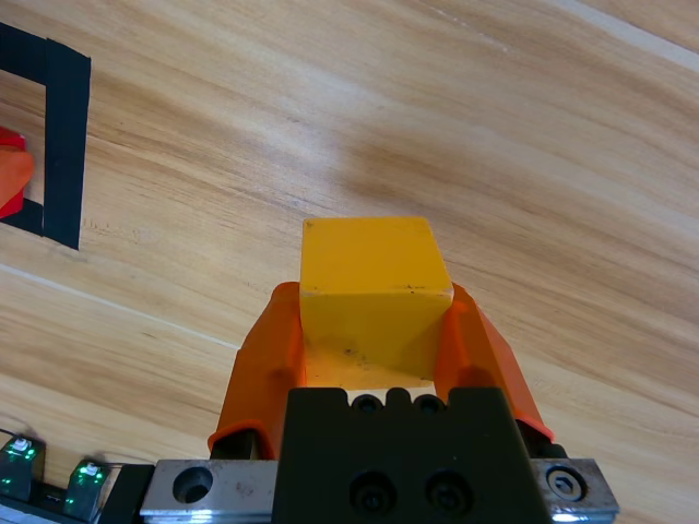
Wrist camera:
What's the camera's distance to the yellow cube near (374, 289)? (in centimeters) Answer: The yellow cube near (374, 289) sits about 11.8 centimeters away.
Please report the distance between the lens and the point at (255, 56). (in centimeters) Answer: Approximately 18.2 centimeters.
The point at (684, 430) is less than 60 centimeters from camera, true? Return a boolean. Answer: true
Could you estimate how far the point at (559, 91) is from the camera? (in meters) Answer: Close to 0.178 meters.
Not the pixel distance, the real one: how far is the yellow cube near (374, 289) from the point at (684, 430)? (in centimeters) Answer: They're about 26.0 centimeters apart.
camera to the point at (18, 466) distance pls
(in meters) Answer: Close to 0.309 meters.
